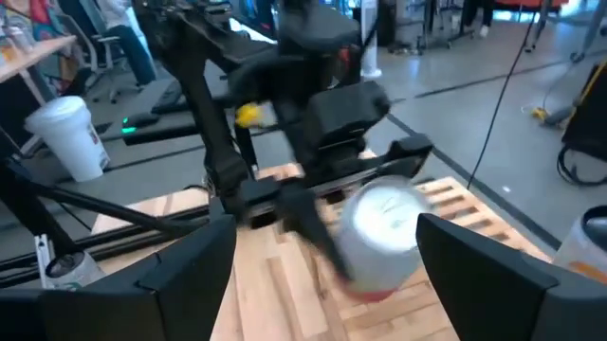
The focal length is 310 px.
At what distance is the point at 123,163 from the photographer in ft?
8.96

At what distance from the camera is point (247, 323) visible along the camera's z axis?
1.663 feet

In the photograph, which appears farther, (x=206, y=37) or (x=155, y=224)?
(x=155, y=224)

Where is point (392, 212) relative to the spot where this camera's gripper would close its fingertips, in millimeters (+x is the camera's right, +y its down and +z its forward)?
(50, 8, 92)

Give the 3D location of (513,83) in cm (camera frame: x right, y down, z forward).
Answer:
(221.1, -92.8, 313.0)

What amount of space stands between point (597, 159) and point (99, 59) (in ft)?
18.72

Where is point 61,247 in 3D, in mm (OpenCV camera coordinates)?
(-490, 153, 618)

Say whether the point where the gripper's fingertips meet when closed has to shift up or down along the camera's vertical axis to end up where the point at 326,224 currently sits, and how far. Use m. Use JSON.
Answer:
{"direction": "down", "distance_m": 0.022}

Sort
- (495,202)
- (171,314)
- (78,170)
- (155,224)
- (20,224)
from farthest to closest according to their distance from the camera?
1. (78,170)
2. (20,224)
3. (495,202)
4. (155,224)
5. (171,314)

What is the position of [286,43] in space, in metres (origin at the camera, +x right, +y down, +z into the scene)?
(-0.011, -0.110, 0.257)

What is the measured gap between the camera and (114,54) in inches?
184.19

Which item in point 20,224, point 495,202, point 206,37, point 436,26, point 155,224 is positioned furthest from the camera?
point 436,26

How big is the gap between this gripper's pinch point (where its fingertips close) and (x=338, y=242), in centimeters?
12.7

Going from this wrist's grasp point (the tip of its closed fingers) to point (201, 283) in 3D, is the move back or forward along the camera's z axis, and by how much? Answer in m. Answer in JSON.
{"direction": "back", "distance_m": 0.032}

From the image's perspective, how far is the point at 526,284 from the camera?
0.06 meters

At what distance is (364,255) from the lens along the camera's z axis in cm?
20.3

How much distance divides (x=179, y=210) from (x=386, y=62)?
13.046ft

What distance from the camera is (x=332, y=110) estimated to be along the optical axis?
229mm

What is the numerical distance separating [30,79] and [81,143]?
1.02 m

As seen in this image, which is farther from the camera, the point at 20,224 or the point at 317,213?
the point at 20,224

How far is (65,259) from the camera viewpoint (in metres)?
0.47

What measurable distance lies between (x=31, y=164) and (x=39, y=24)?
6.597 feet

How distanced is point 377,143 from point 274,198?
2.36 meters

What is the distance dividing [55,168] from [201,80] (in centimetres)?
306.2

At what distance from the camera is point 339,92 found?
0.23 m

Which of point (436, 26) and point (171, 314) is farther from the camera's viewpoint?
point (436, 26)

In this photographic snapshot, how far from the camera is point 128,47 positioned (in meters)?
4.06
